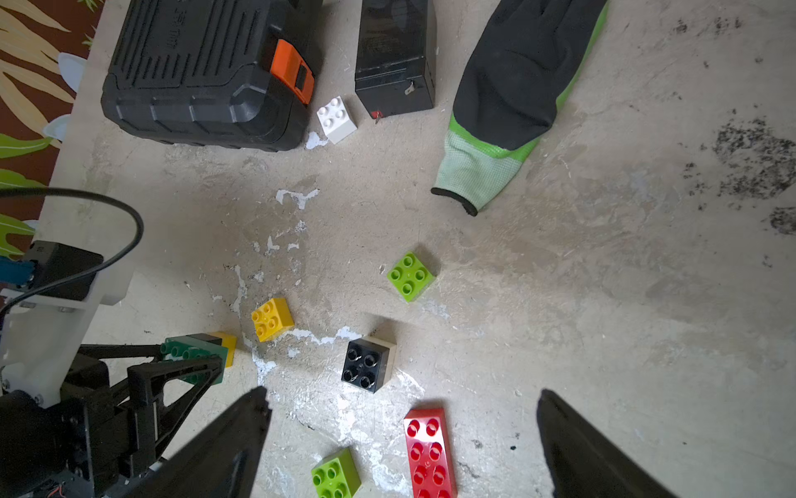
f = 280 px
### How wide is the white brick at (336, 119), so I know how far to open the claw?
approximately 3.2 centimeters

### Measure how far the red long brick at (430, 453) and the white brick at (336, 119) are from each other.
approximately 30.7 centimeters

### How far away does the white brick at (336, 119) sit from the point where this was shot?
approximately 30.3 centimeters

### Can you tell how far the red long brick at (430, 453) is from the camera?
approximately 22.2 centimeters

